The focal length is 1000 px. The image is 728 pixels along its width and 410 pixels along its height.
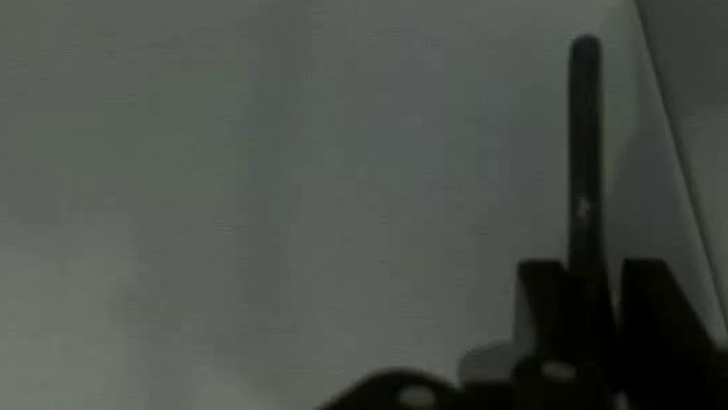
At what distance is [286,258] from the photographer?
0.212 m

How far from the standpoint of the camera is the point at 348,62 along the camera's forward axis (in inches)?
8.07

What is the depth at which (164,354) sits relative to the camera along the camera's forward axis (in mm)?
222

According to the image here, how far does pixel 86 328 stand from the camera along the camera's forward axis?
227 millimetres

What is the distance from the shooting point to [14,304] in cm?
23.2

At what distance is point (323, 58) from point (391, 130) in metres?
0.021

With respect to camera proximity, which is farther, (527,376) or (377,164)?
(377,164)

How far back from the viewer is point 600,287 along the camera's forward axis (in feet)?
0.559

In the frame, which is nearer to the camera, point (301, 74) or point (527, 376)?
point (527, 376)

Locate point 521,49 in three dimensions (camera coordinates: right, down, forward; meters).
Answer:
(0.031, -0.030, 0.195)

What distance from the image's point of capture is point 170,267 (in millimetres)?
220

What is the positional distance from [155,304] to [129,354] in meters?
0.013

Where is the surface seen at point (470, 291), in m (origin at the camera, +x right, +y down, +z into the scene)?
(0.021, 0.017, 0.200)

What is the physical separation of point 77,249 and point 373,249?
2.72 inches

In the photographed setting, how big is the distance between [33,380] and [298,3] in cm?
10.5

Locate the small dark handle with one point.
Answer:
(585, 144)

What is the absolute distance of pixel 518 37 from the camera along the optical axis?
0.195 meters
